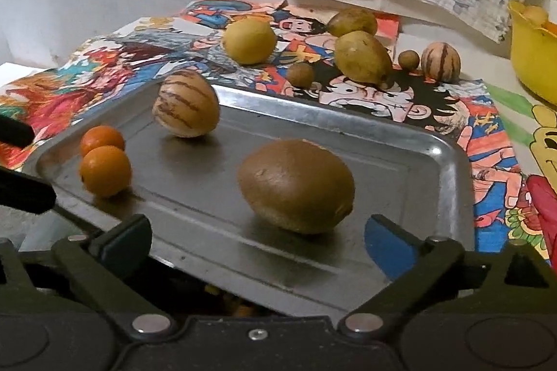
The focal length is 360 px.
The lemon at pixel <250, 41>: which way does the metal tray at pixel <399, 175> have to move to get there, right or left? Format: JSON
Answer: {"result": "left"}
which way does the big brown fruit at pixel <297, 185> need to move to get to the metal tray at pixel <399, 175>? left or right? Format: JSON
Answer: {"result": "right"}
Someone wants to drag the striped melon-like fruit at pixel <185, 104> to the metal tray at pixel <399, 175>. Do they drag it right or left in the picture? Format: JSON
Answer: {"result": "right"}
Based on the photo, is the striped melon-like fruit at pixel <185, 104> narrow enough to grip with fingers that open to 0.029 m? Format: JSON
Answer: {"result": false}
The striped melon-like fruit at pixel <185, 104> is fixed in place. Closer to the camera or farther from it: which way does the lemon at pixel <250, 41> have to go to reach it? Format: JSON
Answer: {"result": "closer"}
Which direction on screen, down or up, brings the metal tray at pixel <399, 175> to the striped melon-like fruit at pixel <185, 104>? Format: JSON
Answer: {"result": "up"}
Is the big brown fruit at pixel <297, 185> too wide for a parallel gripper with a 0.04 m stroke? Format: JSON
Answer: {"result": true}
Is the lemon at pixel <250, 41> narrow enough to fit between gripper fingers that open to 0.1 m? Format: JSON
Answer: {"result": true}
